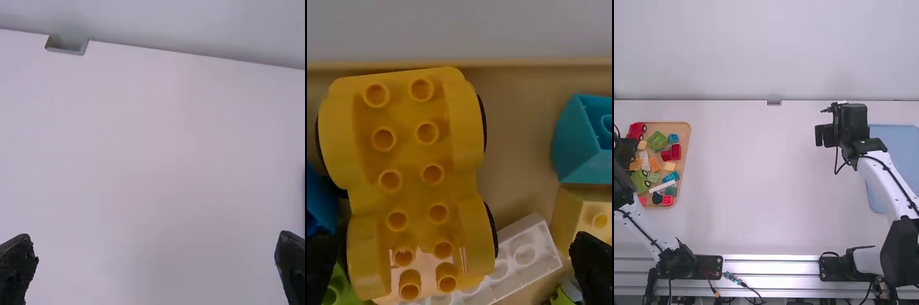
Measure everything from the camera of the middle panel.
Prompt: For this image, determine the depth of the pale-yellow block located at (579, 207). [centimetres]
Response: 12.3 centimetres

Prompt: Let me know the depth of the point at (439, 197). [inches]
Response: 3.7 inches

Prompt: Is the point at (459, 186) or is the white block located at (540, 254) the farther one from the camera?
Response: the white block located at (540, 254)

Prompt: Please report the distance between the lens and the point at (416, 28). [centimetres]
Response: 10.6 centimetres

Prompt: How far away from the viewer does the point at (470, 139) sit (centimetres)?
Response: 8.5 centimetres

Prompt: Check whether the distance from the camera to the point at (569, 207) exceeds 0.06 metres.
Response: yes

